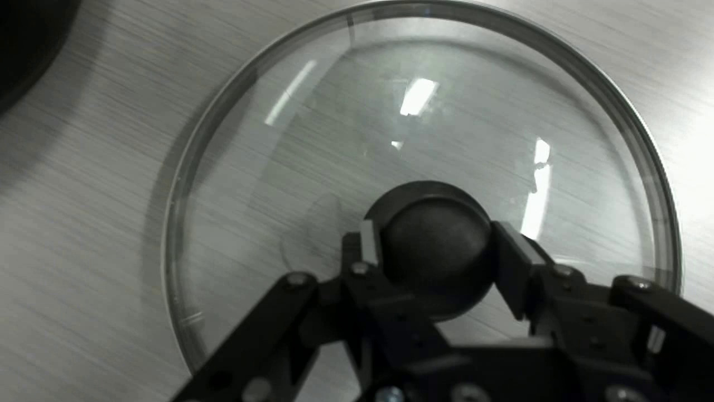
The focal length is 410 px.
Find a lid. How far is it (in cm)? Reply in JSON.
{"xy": [410, 91], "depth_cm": 21.4}
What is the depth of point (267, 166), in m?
0.221
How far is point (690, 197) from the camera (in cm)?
21.0
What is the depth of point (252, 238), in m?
0.221
